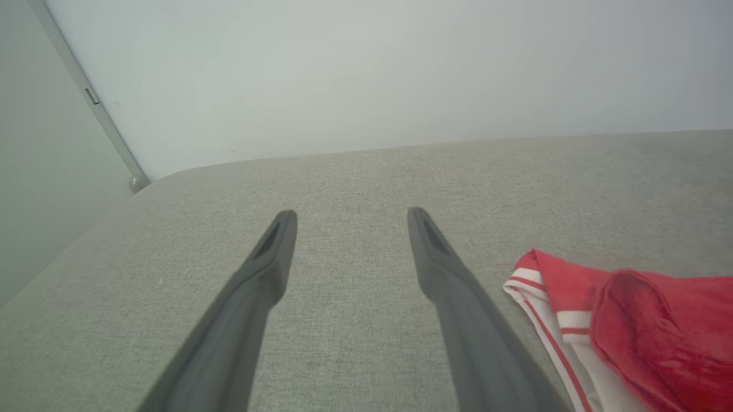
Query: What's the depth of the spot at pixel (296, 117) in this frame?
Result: 24.6 in
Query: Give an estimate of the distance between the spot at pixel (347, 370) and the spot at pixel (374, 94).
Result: 20.6 in
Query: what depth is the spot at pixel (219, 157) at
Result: 27.6 in
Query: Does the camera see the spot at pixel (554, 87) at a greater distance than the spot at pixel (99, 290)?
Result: yep
